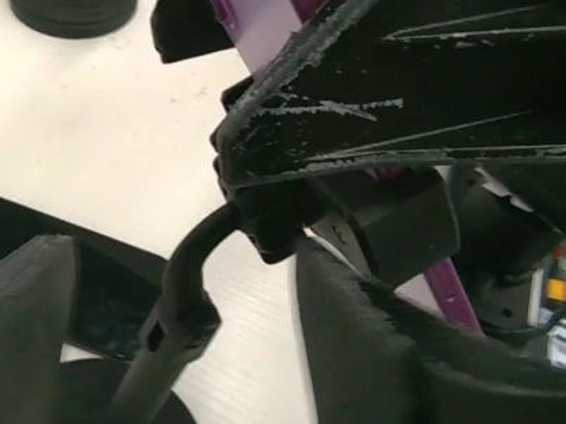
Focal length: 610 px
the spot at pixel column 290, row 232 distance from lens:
15.6 centimeters.
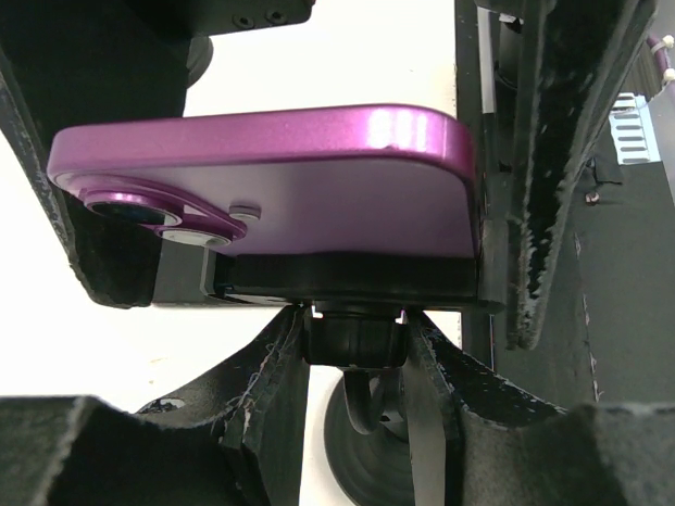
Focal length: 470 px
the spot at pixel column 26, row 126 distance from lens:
9.6 centimeters.
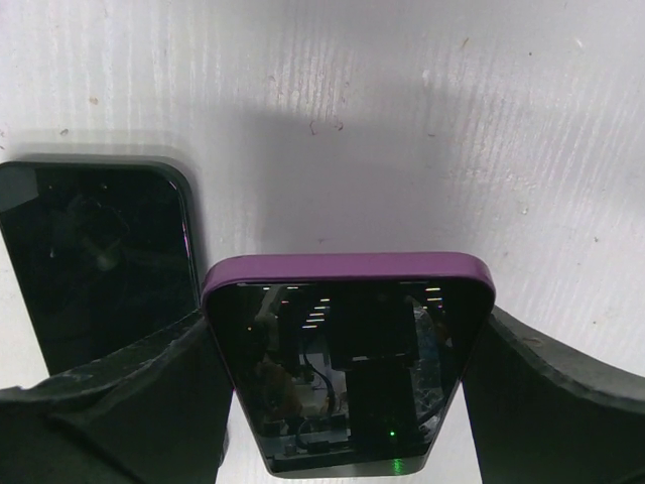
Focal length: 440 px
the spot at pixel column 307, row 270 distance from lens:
10.8 centimeters.
